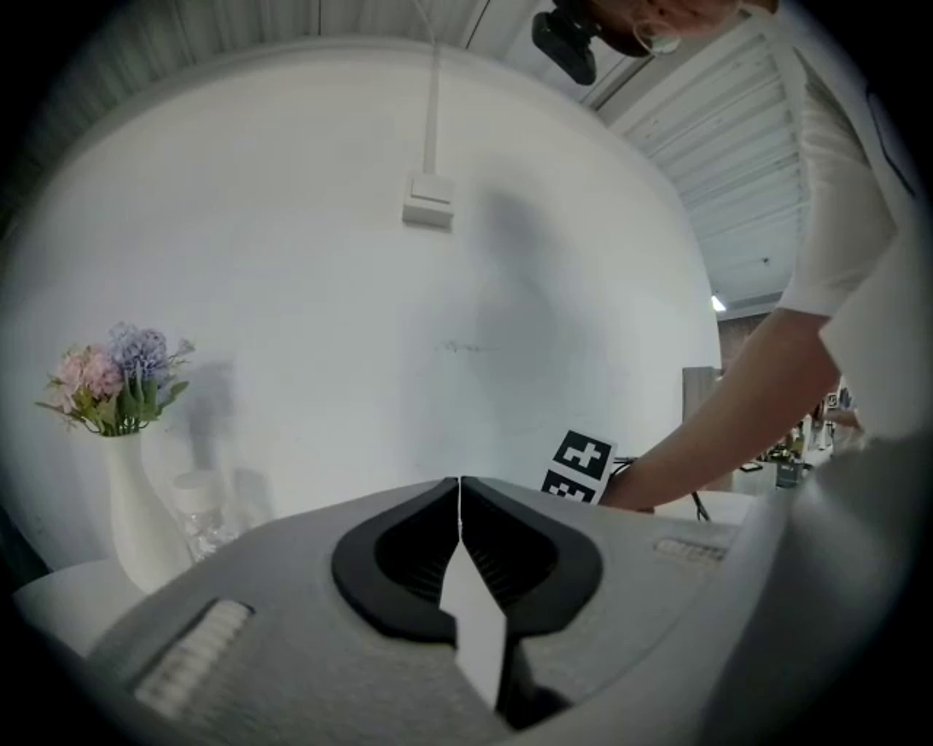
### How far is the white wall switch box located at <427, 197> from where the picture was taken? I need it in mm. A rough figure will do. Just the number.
310

